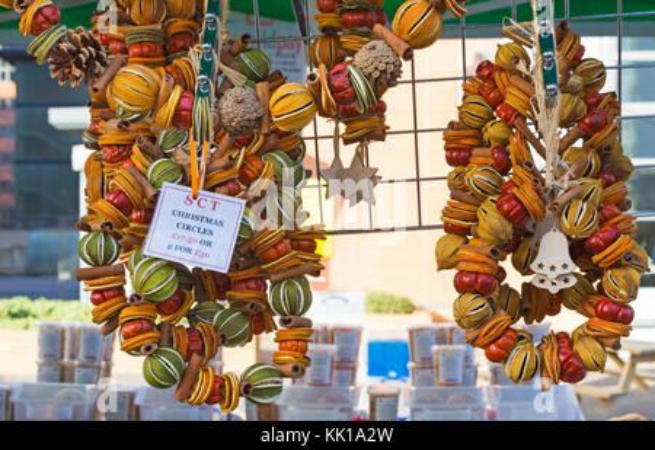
I'd like to know the width of the star ornament at (358,181). Use m. Number only.

0.06

Looking at this picture, how long is the cinnamon stick at (264,102)? Use m. Number only.

0.06

Before I pick it up, is the pine cone at (77,58) wider than 0.16 m? True or false?

false

